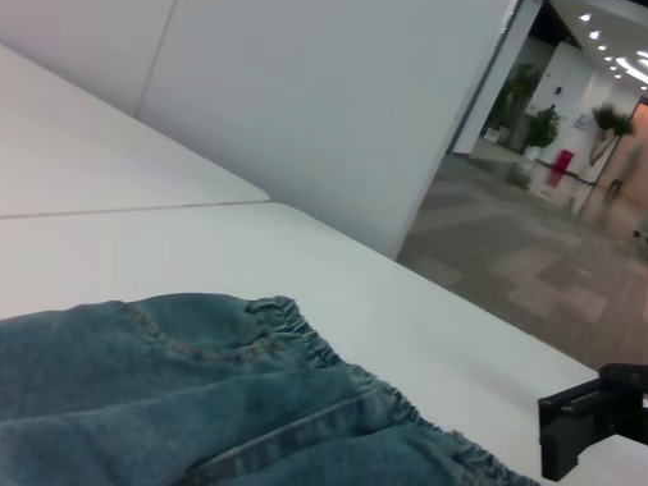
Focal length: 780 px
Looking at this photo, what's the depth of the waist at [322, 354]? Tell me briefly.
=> From where the picture was taken, the waist at [322, 354] is about 45.3 centimetres away.
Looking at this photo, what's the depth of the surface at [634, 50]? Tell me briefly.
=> From where the picture was taken, the surface at [634, 50] is about 515.7 centimetres away.
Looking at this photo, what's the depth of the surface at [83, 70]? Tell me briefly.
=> From where the picture was taken, the surface at [83, 70] is about 100.5 centimetres away.
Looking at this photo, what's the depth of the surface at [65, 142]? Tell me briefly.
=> From where the picture was taken, the surface at [65, 142] is about 73.7 centimetres away.
